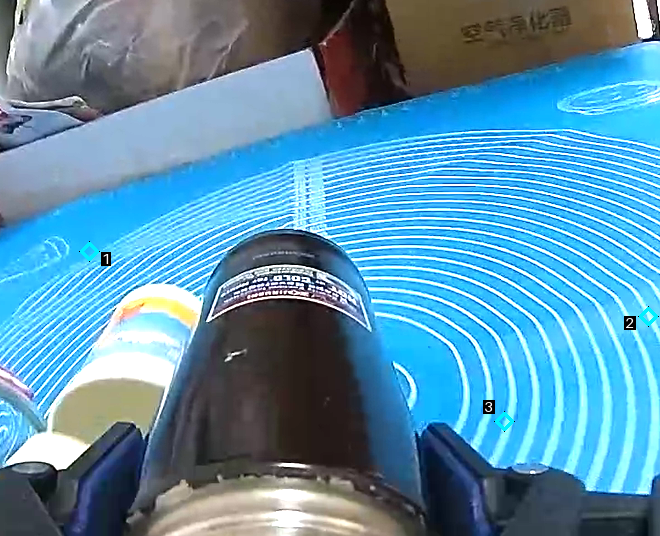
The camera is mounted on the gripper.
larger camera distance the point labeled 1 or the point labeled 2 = the point labeled 1
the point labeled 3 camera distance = 10.1 inches
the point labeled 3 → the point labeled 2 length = 3.3 inches
